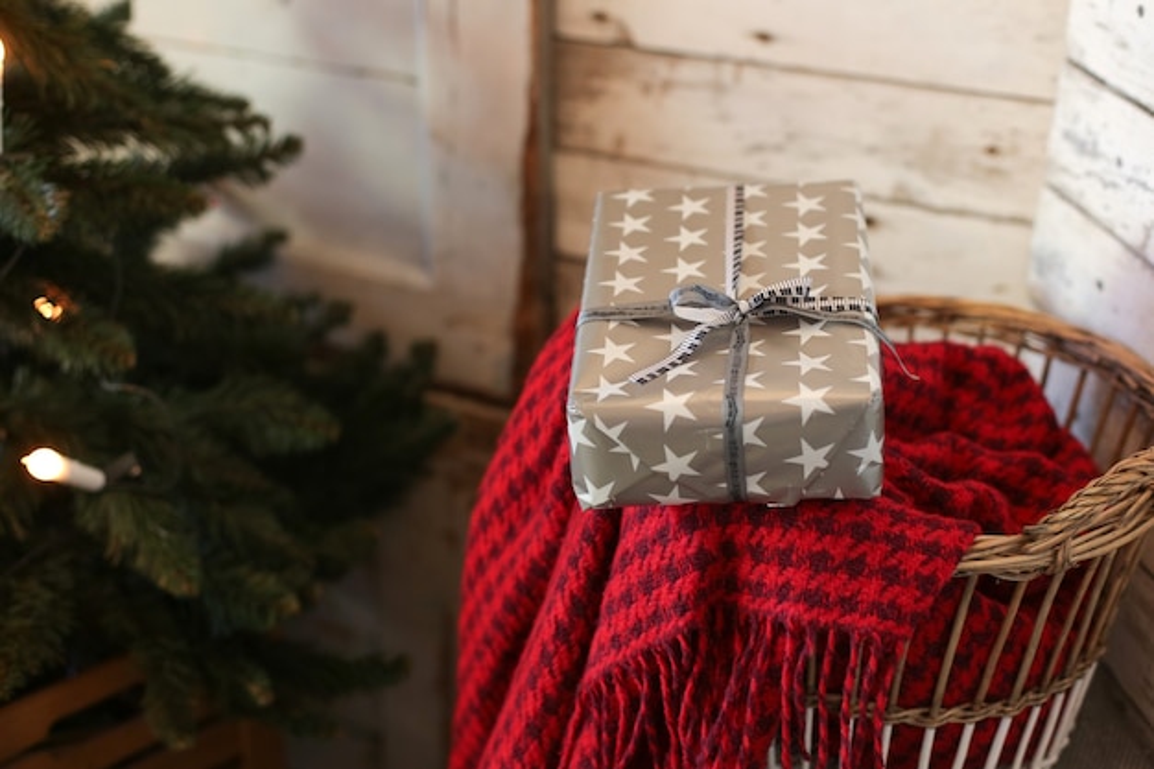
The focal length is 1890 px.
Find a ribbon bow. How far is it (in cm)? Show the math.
Pixel: (754, 307)
Edges: (629, 377), (872, 307)
Size in the image = sqrt((872 - 629)^2 + (377 - 307)^2) = 253 px
Actual size: about 16.3 cm
Distance from the camera = focal length * actual size / size in the image = 1890 * 16.3 / 253 = 121.8 cm
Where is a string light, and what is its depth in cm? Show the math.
Pixel: (63, 471)
Edges: (23, 458), (105, 482)
Size in the image = sqrt((105 - 23)^2 + (482 - 458)^2) = 85 px
Actual size: about 6.2 cm
Distance from the camera = focal length * actual size / size in the image = 1890 * 6.2 / 85 = 137.9 cm
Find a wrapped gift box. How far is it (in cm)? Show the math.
Pixel: (738, 366)
Edges: (671, 502), (786, 185)
Size in the image = sqrt((786 - 671)^2 + (502 - 185)^2) = 337 px
Actual size: about 21.4 cm
Distance from the camera = focal length * actual size / size in the image = 1890 * 21.4 / 337 = 120.0 cm
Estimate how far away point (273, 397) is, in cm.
158.3
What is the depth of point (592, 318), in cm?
125.1
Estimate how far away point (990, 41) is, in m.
1.517
